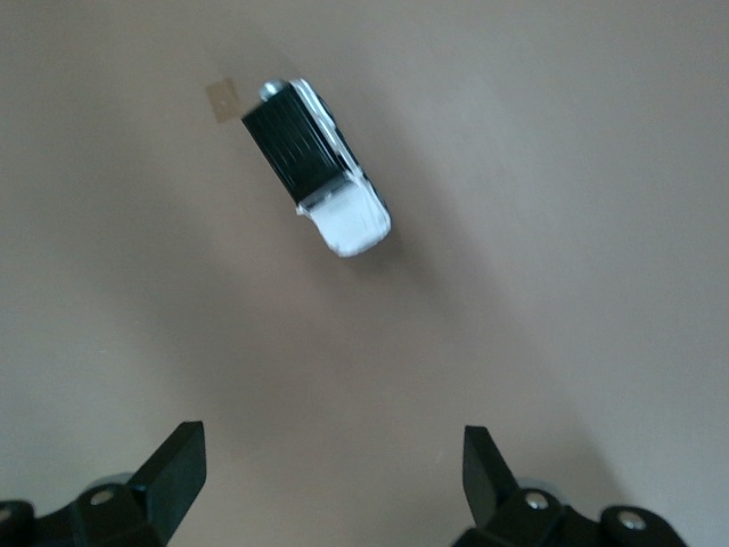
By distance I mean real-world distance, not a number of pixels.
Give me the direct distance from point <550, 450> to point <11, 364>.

Roughly 0.517 metres.

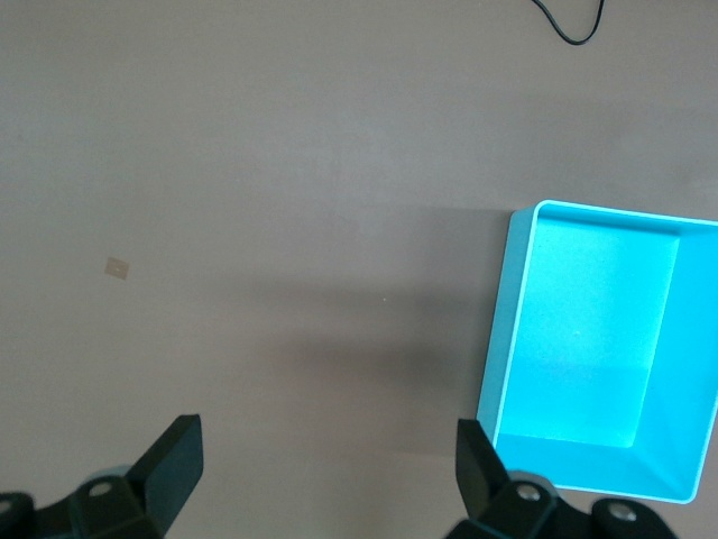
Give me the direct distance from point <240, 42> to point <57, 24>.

Roughly 0.226 metres.

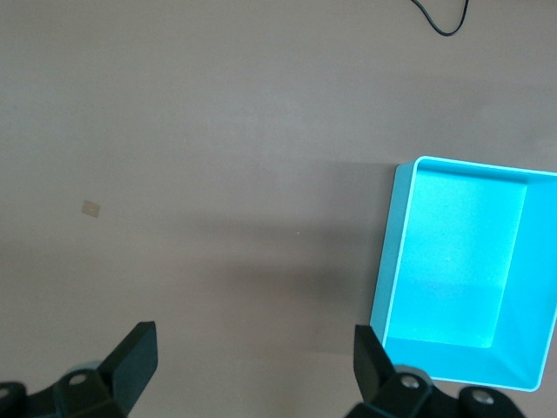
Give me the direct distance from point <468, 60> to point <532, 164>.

Roughly 0.201 metres.

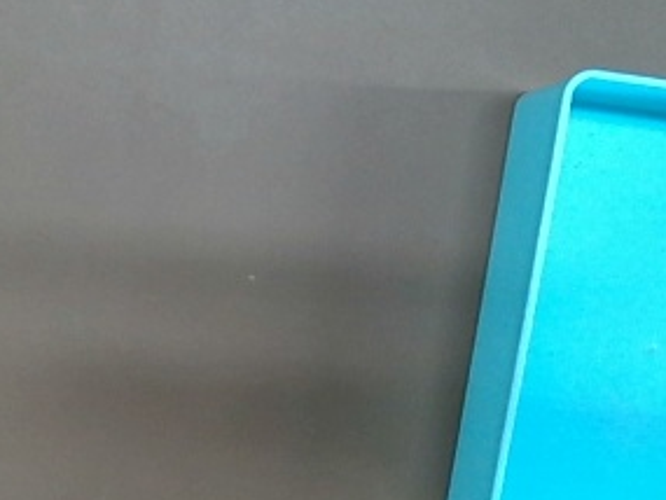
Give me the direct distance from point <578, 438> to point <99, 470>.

Roughly 0.309 metres.

